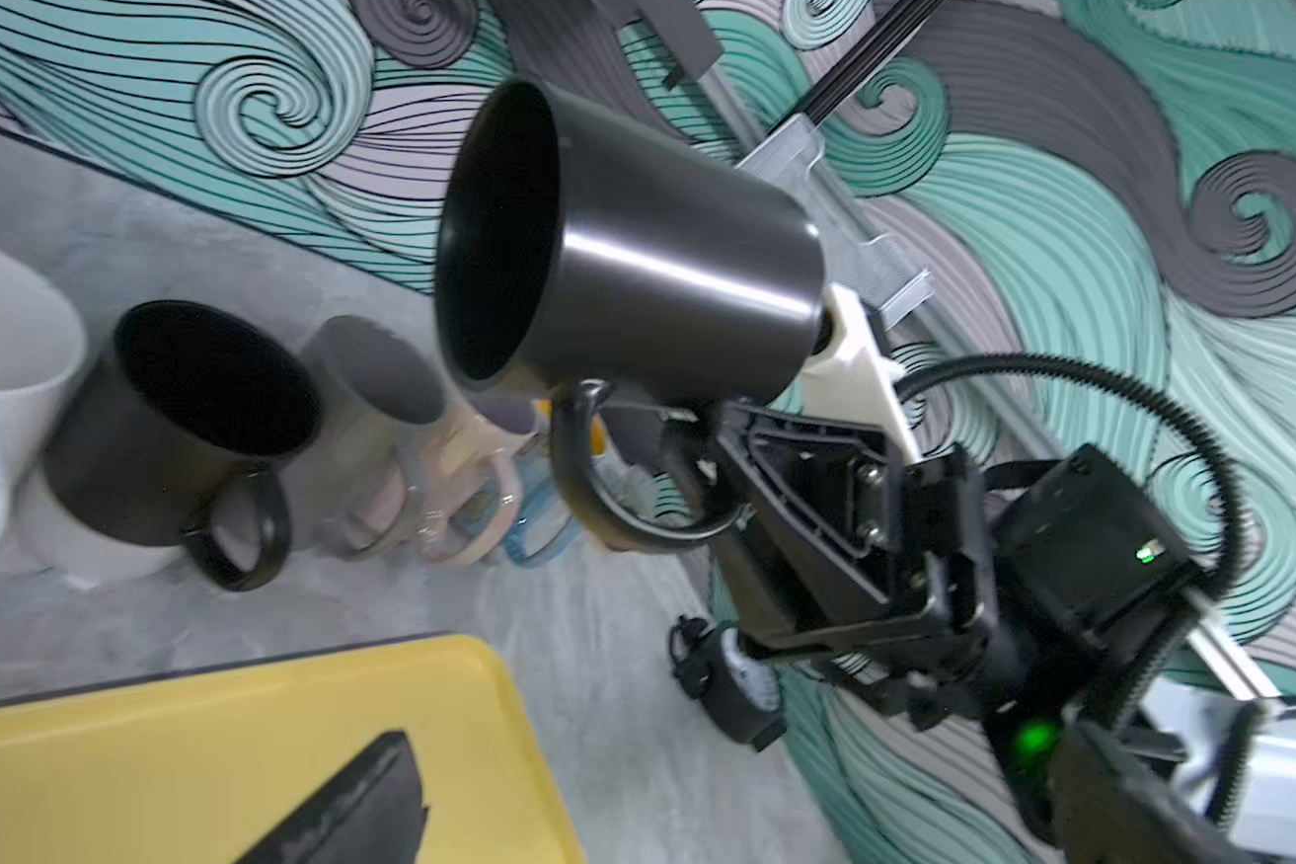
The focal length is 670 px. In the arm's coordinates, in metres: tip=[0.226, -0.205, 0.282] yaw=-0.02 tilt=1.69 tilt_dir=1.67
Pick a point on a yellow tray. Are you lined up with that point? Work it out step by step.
Yellow tray: at (20, 824)
Where the gripper would land if lowered straight down: below the image
Gap right in the image: about -0.074 m
Gap up in the image: about 0.111 m
Image right, in the arm's axes = (cos(yaw), sin(yaw)) = (cos(-0.02), sin(-0.02)) = (1.000, -0.020)
Image up, in the arm's axes = (-sin(yaw), cos(yaw)) = (0.020, 1.000)
Move = gap right * image right + gap up * image up = -0.074 * (1.000, -0.020) + 0.111 * (0.020, 1.000) = (-0.072, 0.112) m
New position = tip + move = (0.226, -0.205) + (-0.072, 0.112) = (0.154, -0.093) m
Length of the move = sqrt((-0.072)^2 + 0.112^2) = 0.133 m
Lined up (within 0.02 m)? 0.133 >= 0.02, so no
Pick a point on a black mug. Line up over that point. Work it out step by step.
Black mug: at (632, 266)
Where the gripper would land if lowered straight down: below the image
Gap right in the image: about -0.053 m
Gap up in the image: about 0.100 m
Image right, in the arm's axes = (cos(yaw), sin(yaw)) = (cos(-0.02), sin(-0.02)) = (1.000, -0.020)
Image up, in the arm's axes = (-sin(yaw), cos(yaw)) = (0.020, 1.000)
Move = gap right * image right + gap up * image up = -0.053 * (1.000, -0.020) + 0.100 * (0.020, 1.000) = (-0.051, 0.101) m
New position = tip + move = (0.226, -0.205) + (-0.051, 0.101) = (0.175, -0.104) m
Length of the move = sqrt((-0.051)^2 + 0.101^2) = 0.113 m
Lined up before moving (within 0.02 m)? 0.113 >= 0.02, so no
